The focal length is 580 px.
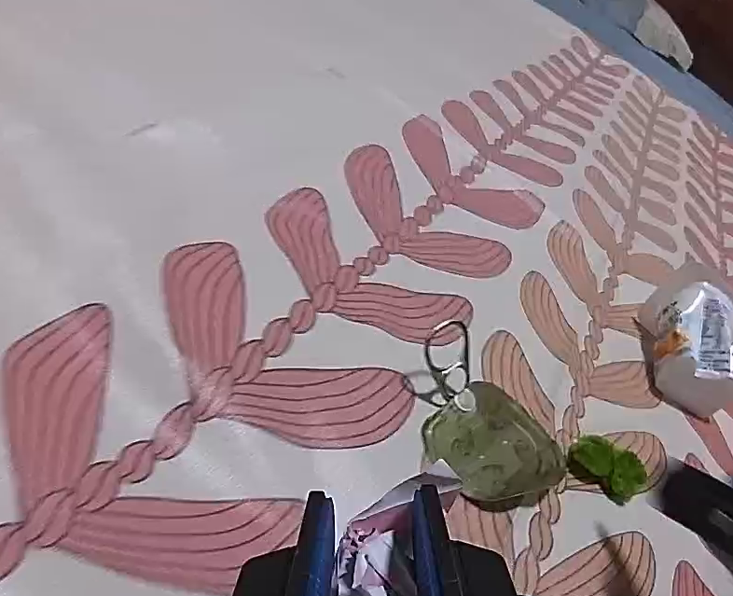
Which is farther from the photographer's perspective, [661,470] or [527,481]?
[661,470]

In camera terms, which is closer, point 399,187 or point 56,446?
point 56,446

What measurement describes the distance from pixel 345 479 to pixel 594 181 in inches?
15.01

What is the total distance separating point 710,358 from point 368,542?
0.25 m

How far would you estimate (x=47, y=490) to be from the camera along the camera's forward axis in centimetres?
11.6

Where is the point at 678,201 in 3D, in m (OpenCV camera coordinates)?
(0.332, -0.112, 0.548)

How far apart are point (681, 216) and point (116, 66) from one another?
0.52 metres

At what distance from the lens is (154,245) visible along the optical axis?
203 mm

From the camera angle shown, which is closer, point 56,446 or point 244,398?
point 56,446

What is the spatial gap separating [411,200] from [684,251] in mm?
303

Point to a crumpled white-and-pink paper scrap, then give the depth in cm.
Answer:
(373, 587), 10.4 cm

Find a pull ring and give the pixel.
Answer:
(491, 452)

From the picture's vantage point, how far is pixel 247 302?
0.21 m

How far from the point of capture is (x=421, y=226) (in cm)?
29.8

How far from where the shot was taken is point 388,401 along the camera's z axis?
0.20m

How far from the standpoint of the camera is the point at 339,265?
24.8 centimetres

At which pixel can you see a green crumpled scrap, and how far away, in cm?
(610, 464), 21.2 cm

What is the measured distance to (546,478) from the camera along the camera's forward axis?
0.662ft

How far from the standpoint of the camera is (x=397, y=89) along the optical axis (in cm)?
40.9

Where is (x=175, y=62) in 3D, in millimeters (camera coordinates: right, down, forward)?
(-115, -146, 318)
